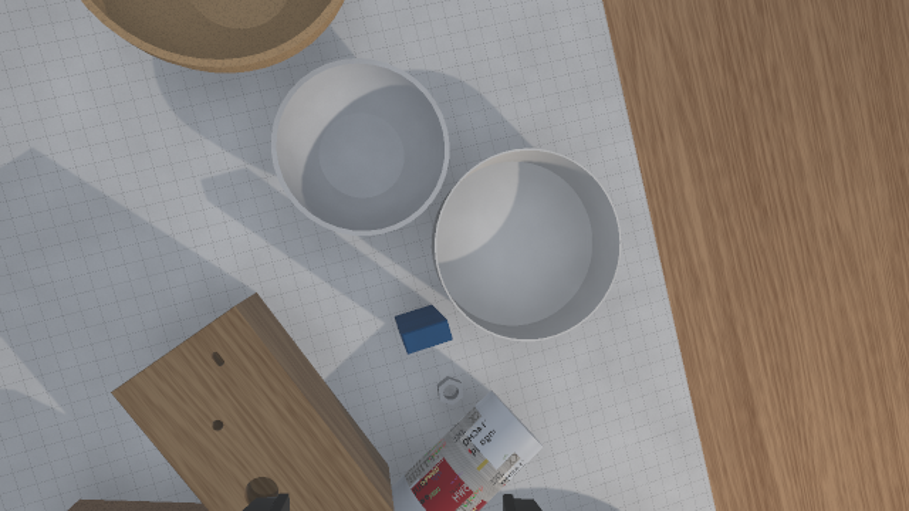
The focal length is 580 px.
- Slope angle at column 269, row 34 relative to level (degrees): 44
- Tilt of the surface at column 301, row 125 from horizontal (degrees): 56
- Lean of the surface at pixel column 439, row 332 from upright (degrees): 89
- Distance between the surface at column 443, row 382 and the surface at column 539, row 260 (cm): 11
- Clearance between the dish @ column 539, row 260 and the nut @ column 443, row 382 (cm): 4
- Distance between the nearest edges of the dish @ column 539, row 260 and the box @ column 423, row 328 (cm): 1
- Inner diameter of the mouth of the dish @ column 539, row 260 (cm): 12
